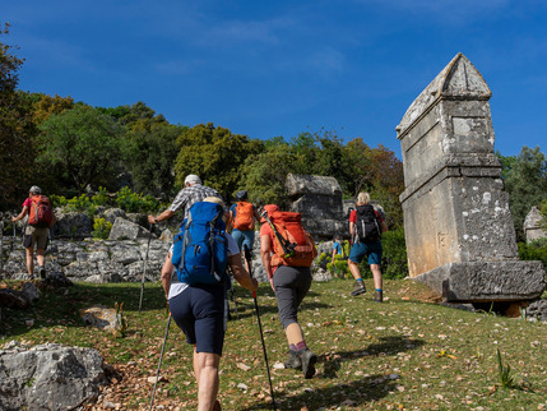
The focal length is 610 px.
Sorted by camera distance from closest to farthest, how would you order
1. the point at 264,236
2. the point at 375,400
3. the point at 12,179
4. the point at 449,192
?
the point at 375,400 → the point at 264,236 → the point at 449,192 → the point at 12,179

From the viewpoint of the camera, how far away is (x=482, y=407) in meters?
4.66

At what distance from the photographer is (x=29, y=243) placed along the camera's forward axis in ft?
32.2

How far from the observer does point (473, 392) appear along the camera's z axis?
4980 mm

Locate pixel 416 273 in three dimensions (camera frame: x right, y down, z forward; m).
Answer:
(2.41, 1.15, 10.74)

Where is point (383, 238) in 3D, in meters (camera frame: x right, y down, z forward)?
(2.47, 0.73, 14.28)

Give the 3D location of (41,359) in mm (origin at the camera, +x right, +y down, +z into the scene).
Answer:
(-1929, 1279, 4979)

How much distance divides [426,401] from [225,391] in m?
1.64

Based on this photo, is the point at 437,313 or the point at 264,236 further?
the point at 437,313

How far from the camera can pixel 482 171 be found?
935cm

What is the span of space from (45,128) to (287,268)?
101 feet

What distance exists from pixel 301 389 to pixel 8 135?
10.2 m

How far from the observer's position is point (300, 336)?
18.0ft

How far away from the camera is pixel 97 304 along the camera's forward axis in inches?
288

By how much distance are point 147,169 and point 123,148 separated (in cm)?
225

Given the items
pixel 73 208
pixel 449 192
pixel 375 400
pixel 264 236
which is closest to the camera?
pixel 375 400

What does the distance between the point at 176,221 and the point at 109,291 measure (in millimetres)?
11911

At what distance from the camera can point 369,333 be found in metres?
6.90

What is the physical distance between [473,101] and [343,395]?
240 inches

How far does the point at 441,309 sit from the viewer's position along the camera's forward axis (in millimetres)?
8258

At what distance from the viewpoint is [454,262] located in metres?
9.12

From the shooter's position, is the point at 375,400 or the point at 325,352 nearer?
the point at 375,400
